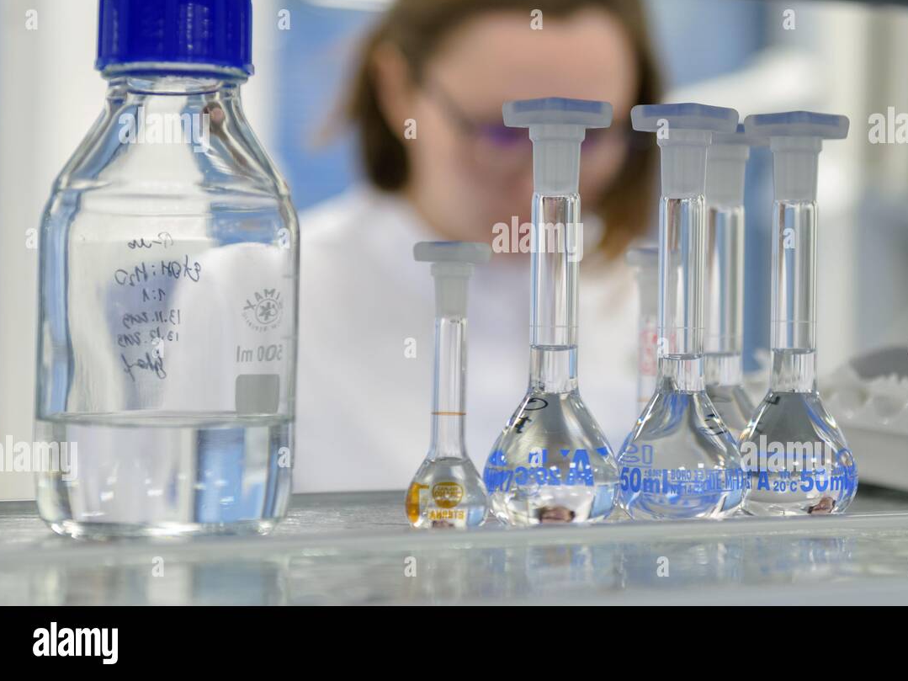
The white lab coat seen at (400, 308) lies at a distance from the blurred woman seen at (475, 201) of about 11.1cm.
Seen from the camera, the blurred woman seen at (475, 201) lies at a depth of 157.1cm.
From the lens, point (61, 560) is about 48.2cm away.
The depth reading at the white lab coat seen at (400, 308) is 157.8cm.
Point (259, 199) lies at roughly 55.2cm from the camera.
